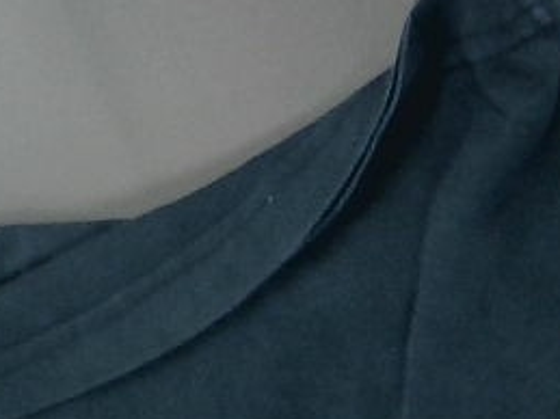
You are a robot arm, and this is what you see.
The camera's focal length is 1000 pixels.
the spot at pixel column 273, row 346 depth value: 27.3 centimeters
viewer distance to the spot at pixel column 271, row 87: 26.8 centimeters
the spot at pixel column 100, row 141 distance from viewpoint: 29.4 centimeters
